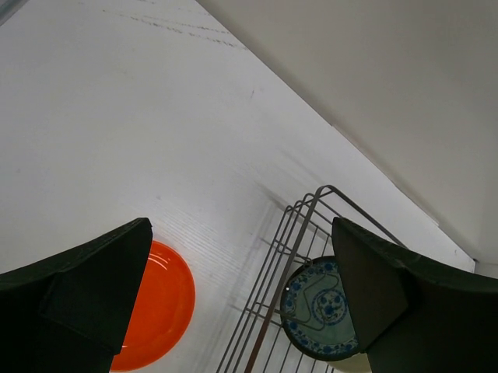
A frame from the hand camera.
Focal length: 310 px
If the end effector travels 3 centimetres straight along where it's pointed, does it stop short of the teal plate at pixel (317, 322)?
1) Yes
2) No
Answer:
1) Yes
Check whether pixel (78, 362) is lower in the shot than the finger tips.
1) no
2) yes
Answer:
2) yes
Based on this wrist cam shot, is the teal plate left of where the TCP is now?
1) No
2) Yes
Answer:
1) No
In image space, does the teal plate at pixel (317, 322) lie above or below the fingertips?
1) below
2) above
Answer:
1) below
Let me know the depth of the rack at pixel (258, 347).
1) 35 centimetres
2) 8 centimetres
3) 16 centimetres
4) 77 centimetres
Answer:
1) 35 centimetres
